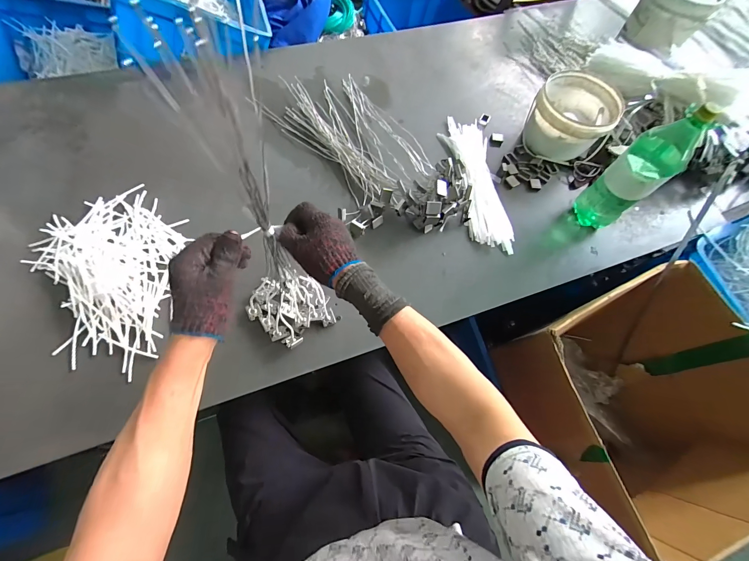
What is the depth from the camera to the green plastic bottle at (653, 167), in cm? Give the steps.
Edge pixels: (574, 216), (718, 111)
Real size parallel to the image plane ≈ 40.4 cm
Size in the image = √((718 - 574)² + (216 - 111)²) = 178 px
Focal length ≈ 330 px
Distance from the camera = focal length × real size / size in the image = 330 × 40.4 / 178 = 74.9 cm
